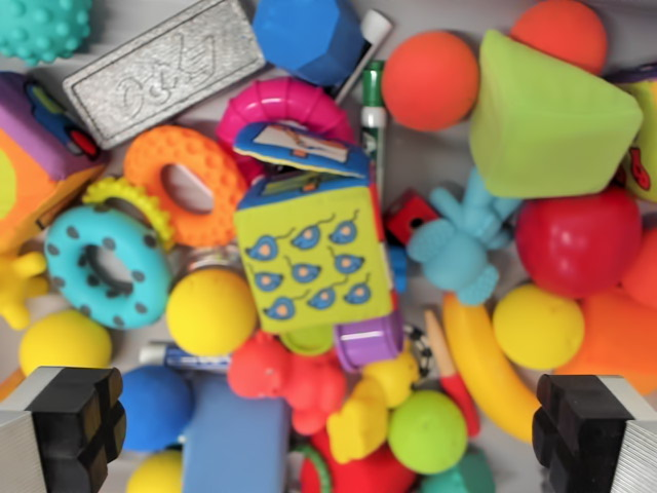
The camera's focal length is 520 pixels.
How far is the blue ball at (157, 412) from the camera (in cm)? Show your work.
True size ≈ 6.0 cm
Endpoints: (154, 366), (161, 449)
Size in pixels = √((161 − 154)² + (449 − 366)²) = 83 px
Distance from the camera = focal length × true size ÷ size in pixels = 520 × 6.0 ÷ 83 = 37.6 cm
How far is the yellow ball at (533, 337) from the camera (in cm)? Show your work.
True size ≈ 5.7 cm
Endpoints: (523, 366), (551, 294)
Size in pixels = √((551 − 523)² + (366 − 294)²) = 77 px
Distance from the camera = focal length × true size ÷ size in pixels = 520 × 5.7 ÷ 77 = 38.5 cm
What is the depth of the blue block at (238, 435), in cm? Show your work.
True size ≈ 7.9 cm
Endpoints: (186, 432), (288, 439)
Size in pixels = √((288 − 186)² + (439 − 432)²) = 102 px
Distance from the camera = focal length × true size ÷ size in pixels = 520 × 7.9 ÷ 102 = 40.3 cm
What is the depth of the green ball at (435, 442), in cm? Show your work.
True size ≈ 5.9 cm
Endpoints: (402, 404), (455, 465)
Size in pixels = √((455 − 402)² + (465 − 404)²) = 81 px
Distance from the camera = focal length × true size ÷ size in pixels = 520 × 5.9 ÷ 81 = 37.9 cm
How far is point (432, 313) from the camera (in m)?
0.406
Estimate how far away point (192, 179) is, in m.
0.376
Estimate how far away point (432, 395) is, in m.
0.407
